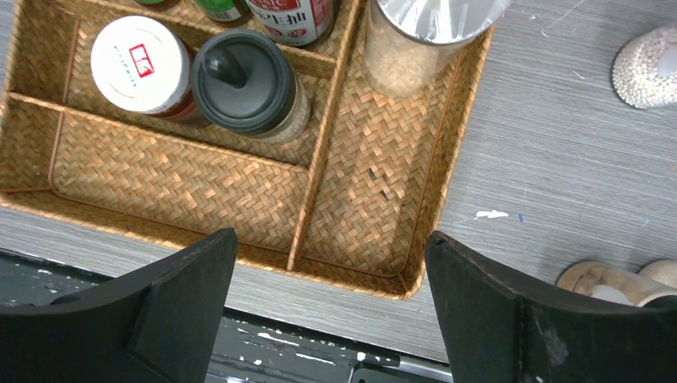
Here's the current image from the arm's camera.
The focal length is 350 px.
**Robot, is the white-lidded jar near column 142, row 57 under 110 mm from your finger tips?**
No.

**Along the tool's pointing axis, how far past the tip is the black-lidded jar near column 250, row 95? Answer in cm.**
I'd say 10 cm.

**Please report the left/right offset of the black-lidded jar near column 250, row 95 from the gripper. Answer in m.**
Roughly 0.05 m to the left for the black-lidded jar near column 250, row 95.

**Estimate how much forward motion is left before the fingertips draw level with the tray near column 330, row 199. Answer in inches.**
Around 5 in to go.

